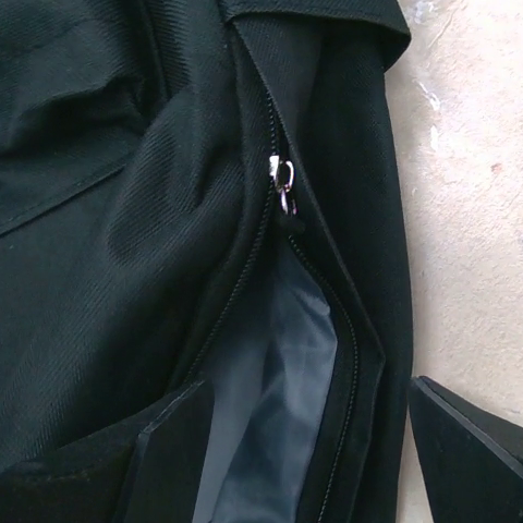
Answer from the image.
the bag at (x=128, y=239) camera distance:
6 inches
the black strap at (x=121, y=478) distance from fingertips:
3 inches
